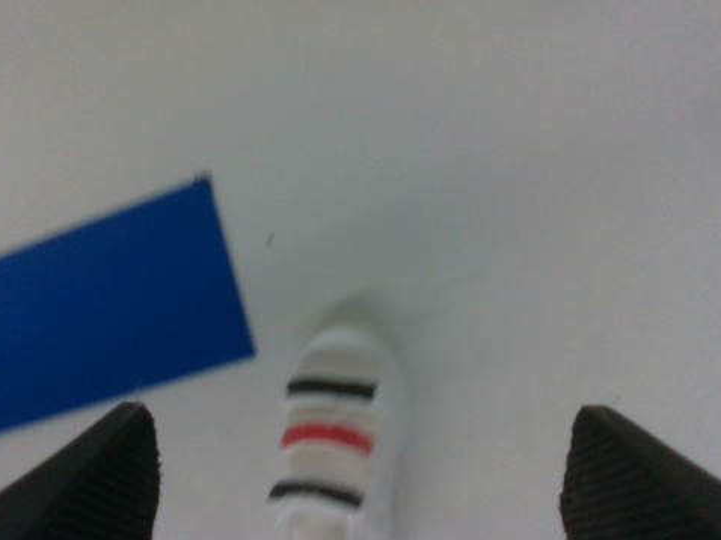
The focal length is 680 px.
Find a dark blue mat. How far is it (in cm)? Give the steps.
Position in the image: (82, 308)
Opposite edges: (55, 235), (105, 400)
Apparent span = √((105 - 55)² + (400 - 235)²) = 172 px
Actual span ≈ 9.7 cm
Distance = focal length · actual span / apparent span = 680 · 9.7 / 172 = 38.3 cm
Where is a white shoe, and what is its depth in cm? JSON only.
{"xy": [338, 430], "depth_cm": 27.5}
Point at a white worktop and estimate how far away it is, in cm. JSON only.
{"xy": [564, 180], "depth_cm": 29.4}
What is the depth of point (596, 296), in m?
0.29
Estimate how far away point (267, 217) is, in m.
0.34
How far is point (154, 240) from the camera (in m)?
0.36
